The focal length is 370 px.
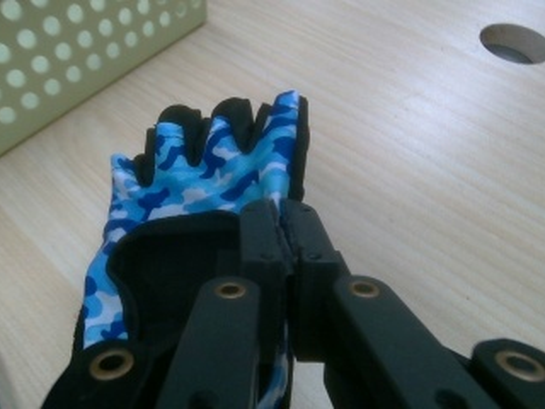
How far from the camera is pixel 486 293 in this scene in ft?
0.59

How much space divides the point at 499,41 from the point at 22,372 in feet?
1.24

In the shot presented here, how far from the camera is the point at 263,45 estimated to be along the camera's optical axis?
27.3cm

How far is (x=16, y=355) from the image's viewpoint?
0.15 meters

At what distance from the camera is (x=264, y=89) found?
9.71 inches

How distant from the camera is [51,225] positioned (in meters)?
0.18

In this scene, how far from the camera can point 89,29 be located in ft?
0.67

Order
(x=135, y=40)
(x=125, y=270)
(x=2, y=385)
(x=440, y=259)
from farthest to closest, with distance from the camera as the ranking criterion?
(x=135, y=40)
(x=440, y=259)
(x=2, y=385)
(x=125, y=270)

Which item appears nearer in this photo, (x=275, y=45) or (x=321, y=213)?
(x=321, y=213)

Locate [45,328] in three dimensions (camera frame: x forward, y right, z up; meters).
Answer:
(0.156, -0.101, -0.055)

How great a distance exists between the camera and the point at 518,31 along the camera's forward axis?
30.0 cm

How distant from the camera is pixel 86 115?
0.23 m

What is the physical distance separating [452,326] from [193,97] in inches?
7.58

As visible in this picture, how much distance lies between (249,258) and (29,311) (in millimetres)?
141

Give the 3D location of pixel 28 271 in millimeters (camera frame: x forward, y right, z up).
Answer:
(169, -118, -33)

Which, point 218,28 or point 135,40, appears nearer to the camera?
point 135,40

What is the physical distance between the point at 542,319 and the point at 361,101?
15.1 centimetres
